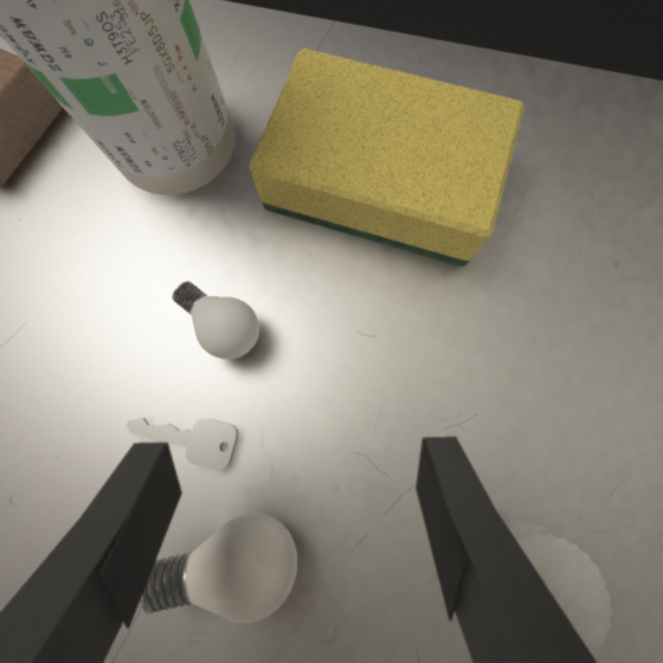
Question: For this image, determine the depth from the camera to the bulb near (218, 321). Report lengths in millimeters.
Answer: Estimated at 154mm.

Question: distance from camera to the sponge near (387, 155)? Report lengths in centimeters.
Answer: Roughly 16.3cm.

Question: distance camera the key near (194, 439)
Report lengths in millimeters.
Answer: The key near (194, 439) sits about 166mm away.

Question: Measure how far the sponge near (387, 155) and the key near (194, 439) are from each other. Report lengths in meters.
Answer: Roughly 0.147m in a straight line.

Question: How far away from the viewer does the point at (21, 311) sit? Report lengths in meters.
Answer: About 0.186m.

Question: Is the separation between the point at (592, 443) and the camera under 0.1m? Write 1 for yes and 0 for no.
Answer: 0

